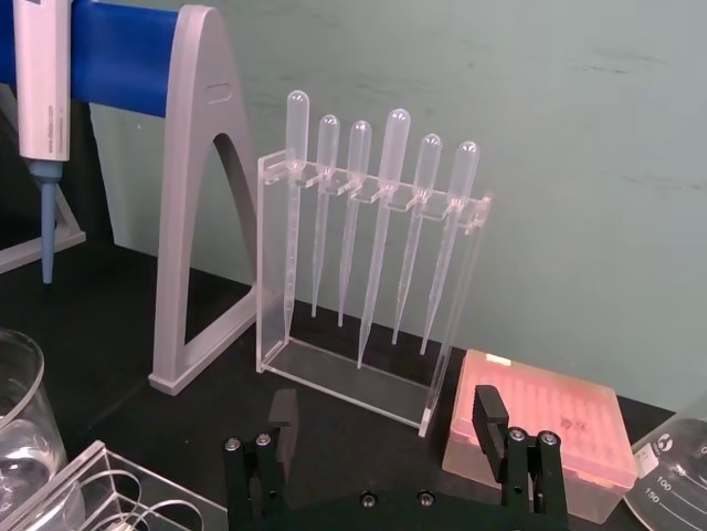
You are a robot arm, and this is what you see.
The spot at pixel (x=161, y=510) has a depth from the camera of 0.252 metres.
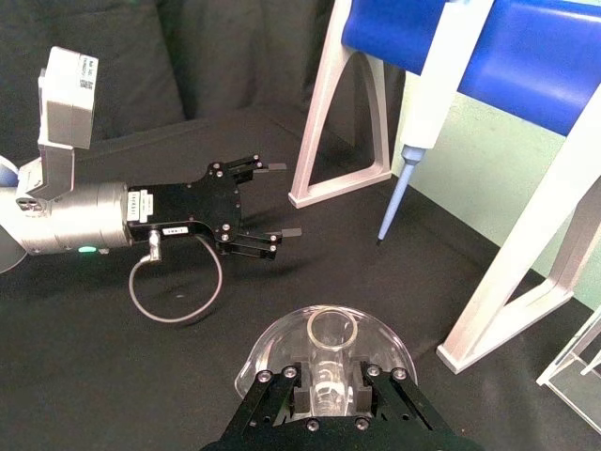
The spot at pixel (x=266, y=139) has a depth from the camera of 0.663 metres.
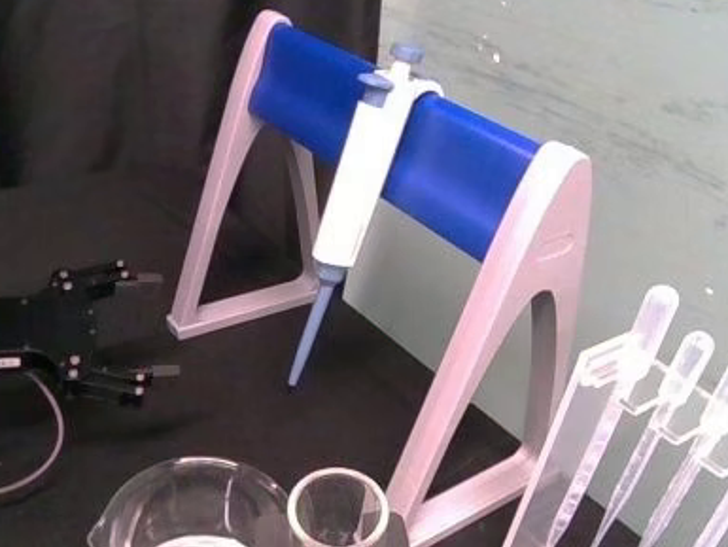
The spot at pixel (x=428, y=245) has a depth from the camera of 1.042 metres.
